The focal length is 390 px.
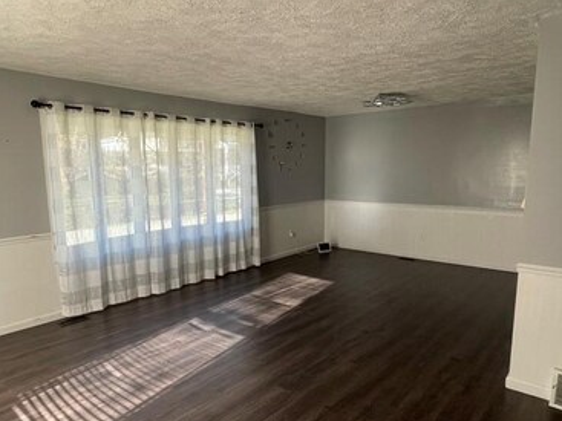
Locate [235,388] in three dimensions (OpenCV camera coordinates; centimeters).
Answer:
(-31, 117, 248)

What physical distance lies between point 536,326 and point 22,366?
11.5 ft

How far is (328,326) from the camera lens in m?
3.48

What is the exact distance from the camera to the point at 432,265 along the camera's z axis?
18.9ft

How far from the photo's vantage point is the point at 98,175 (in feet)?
12.2

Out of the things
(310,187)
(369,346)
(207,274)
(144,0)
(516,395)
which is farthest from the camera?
(310,187)

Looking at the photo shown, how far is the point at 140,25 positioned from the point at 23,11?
60 cm

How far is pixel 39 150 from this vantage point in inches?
133

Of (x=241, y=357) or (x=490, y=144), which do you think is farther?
(x=490, y=144)

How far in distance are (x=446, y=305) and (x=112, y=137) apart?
12.5 feet

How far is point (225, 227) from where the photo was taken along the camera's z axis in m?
5.14

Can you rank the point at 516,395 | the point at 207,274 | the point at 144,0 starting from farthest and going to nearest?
the point at 207,274 > the point at 516,395 > the point at 144,0

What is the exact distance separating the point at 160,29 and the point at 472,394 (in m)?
2.98

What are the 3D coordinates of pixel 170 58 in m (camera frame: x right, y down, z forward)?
(-0.85, -1.15, 2.98)

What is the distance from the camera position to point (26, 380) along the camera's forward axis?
2.51 m

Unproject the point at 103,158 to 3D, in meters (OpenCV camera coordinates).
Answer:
(-1.78, -0.51, 3.77)

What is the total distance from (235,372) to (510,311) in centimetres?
286

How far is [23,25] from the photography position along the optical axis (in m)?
2.25

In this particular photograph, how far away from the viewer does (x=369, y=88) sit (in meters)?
4.36

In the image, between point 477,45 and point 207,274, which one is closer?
point 477,45

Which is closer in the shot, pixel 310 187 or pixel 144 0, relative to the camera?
pixel 144 0

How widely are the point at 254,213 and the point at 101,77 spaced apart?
2.67 metres

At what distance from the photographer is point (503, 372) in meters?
2.75
